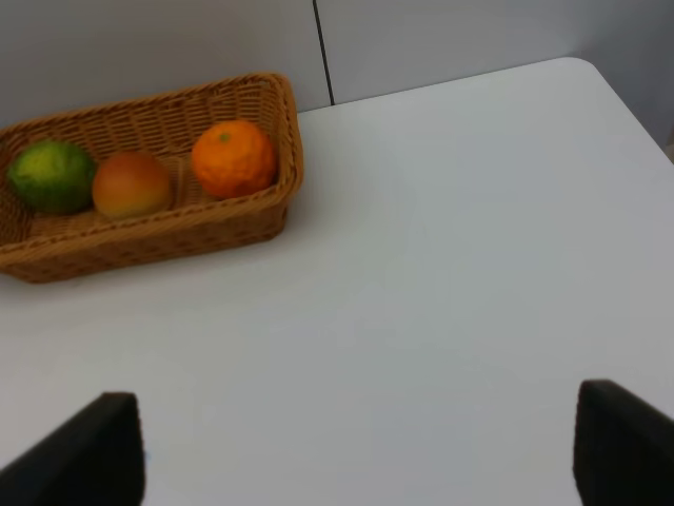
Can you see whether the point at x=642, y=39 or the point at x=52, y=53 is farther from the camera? the point at x=642, y=39
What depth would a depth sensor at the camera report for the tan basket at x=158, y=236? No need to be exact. about 490 mm
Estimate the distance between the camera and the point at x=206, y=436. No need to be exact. about 423 mm
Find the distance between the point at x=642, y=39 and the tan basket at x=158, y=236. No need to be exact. about 526 mm
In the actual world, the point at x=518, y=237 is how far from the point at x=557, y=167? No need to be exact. about 92 mm
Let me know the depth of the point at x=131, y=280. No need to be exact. about 532 mm
